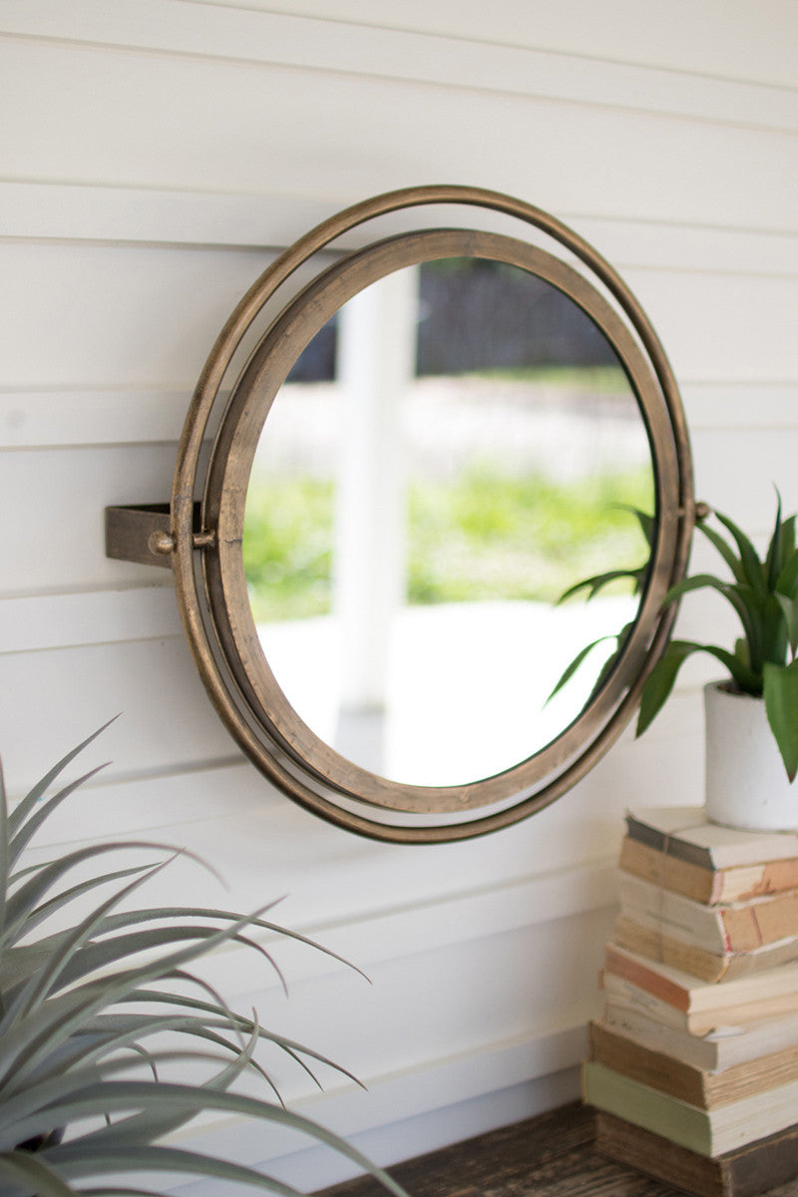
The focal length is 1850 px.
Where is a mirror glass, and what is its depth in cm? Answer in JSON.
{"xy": [445, 520], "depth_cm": 139.7}
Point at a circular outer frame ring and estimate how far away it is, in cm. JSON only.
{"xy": [209, 575], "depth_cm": 127.1}
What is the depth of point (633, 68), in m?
1.479
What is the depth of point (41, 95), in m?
1.225
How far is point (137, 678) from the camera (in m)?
1.315
